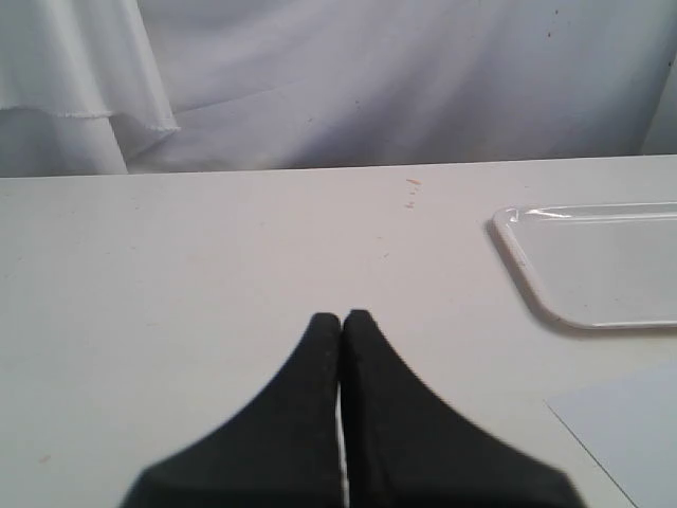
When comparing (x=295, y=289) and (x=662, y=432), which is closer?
(x=662, y=432)

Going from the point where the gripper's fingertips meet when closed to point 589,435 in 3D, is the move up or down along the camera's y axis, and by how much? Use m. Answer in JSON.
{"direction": "down", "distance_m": 0.098}

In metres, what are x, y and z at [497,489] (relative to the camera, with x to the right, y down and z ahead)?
(0.016, 0.026, 0.052)

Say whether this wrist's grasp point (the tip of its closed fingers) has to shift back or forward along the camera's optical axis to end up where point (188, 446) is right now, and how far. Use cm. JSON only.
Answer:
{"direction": "forward", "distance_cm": 21.3}

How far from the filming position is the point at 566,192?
2.165ft

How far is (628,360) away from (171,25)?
706 mm

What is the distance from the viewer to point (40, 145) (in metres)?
0.80

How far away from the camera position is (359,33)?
2.611ft

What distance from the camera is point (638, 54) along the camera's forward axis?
83.6 centimetres

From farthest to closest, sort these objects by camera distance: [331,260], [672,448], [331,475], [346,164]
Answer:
[346,164], [331,260], [672,448], [331,475]

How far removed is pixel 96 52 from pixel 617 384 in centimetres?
73.4

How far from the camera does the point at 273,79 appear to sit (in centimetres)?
81.8

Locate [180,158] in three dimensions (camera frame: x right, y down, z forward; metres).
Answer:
(-0.260, -0.120, 0.867)

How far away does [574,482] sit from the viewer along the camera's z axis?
307 millimetres

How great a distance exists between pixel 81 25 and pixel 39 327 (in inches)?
17.57

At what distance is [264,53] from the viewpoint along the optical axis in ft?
2.63

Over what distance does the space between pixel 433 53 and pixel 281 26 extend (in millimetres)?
237

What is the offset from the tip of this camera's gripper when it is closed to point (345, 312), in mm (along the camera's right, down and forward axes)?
(6, 40, 335)

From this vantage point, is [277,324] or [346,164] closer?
[277,324]

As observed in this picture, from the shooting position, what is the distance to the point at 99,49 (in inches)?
28.65

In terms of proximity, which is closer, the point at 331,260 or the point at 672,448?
the point at 672,448

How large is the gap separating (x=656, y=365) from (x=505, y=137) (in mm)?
571

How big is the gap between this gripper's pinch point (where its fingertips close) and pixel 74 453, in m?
0.30

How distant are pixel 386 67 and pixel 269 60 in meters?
0.18

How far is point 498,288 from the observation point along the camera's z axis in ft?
1.58

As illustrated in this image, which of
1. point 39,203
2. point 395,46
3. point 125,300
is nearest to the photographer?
point 125,300

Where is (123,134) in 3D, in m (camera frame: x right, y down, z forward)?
(-0.342, -0.153, 0.840)
